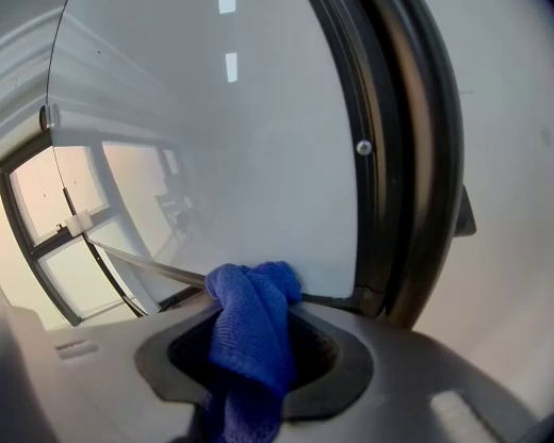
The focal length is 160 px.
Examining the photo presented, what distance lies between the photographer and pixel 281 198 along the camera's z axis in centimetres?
9.0

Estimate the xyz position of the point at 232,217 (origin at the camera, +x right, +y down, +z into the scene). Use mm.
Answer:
(-31, -3, 108)

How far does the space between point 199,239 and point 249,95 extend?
117mm

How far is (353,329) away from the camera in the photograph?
67 millimetres

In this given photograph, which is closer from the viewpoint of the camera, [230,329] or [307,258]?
[230,329]

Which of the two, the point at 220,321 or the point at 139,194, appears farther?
the point at 139,194

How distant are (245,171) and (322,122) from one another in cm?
4.9

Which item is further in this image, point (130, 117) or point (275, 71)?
point (130, 117)

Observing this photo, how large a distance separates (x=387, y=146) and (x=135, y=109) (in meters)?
0.186

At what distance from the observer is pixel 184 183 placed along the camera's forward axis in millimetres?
110

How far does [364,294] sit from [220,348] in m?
0.110

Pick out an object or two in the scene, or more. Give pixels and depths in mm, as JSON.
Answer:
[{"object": "blue cloth", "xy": [253, 341], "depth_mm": 66}]

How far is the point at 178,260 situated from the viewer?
16.5 cm

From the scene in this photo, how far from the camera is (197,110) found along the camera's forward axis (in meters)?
0.081

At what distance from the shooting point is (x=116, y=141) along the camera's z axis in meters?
0.116

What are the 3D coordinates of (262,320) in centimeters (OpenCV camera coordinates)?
(-0.6, 5.1, 7.6)

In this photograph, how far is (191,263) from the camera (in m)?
0.156

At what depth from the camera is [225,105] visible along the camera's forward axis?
0.075 m
